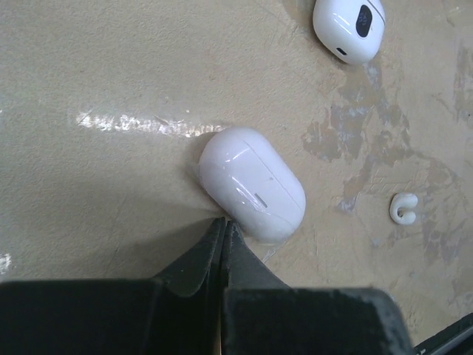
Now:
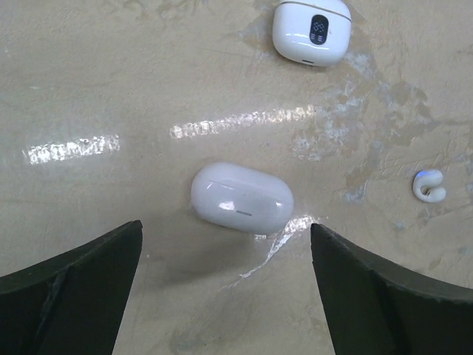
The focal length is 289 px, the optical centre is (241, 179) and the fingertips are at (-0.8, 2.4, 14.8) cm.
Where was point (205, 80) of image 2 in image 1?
[237, 30]
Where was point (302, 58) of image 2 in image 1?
[338, 46]
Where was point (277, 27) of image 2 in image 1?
[325, 2]
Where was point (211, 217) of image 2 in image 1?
[217, 190]
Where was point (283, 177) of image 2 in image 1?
[293, 168]
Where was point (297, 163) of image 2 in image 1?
[308, 157]
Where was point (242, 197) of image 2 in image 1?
[266, 181]
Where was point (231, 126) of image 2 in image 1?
[254, 94]
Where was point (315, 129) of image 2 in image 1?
[329, 126]
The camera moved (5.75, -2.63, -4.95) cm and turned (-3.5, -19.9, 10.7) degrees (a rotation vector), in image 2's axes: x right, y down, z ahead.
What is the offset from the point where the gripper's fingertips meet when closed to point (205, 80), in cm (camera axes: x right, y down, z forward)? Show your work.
Match in image 1: (237, 30)
Lens distortion: small
With the camera's turn undone = (237, 30) rotated by (3.5, 19.9, -10.7) degrees = (310, -6)
Parallax in x = 310 - 205 = 105 px
Pixels from centre = 310 - 241 = 69 px
Depth = (focal length × move right - pixels from centre × move ahead) / parallax = (289 × 5.75 - 69 × (-4.95)) / 105 = (1661.75 - (-341.55)) / 105 = 2003.3 / 105 = 19.1 cm
Right of the camera = (x - centre x) × depth / focal length = (205 - 241) × 19.1 / 289 = -2.4 cm
Down from the camera = (y - centre y) × depth / focal length = (80 - 179) × 19.1 / 289 = -6.5 cm
Offset = (right, down, depth) - fingertips = (-2.4, -6.5, 19.1) - (-0.8, 2.4, 14.8) = (-1.6, -8.9, 4.3) cm
Would closing now pinch that exact spot? no
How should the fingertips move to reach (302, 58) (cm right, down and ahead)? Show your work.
Match in image 1: (338, 46)
Lens distortion: small
With the camera's turn undone = (338, 46) rotated by (3.5, 19.9, -10.7) degrees = (438, -35)
Parallax in x = 438 - 302 = 136 px
Pixels from centre = 438 - 241 = 197 px
Depth = (focal length × move right - pixels from centre × move ahead) / parallax = (289 × 5.75 - 197 × (-4.95)) / 136 = (1661.75 - (-975.15)) / 136 = 2636.9 / 136 = 19.4 cm
Right of the camera = (x - centre x) × depth / focal length = (302 - 241) × 19.4 / 289 = 4.1 cm
Down from the camera = (y - centre y) × depth / focal length = (58 - 179) × 19.4 / 289 = -8.1 cm
Offset = (right, down, depth) - fingertips = (4.1, -8.1, 19.4) - (-0.8, 2.4, 14.8) = (4.9, -10.5, 4.6) cm
Would closing now pinch that exact spot? no
